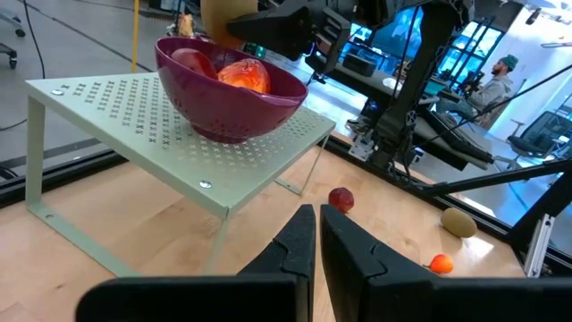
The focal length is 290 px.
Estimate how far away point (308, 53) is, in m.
0.301
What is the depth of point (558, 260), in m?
0.665
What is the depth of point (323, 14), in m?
0.277
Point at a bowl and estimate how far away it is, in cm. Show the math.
Location: (231, 113)
Endpoints: (157, 67), (287, 120)
Apparent size = √((287 − 157)² + (120 − 67)²) = 140 px
Real size ≈ 11.9 cm
Depth = focal length × real size / apparent size = 290 × 11.9 / 140 = 24.6 cm
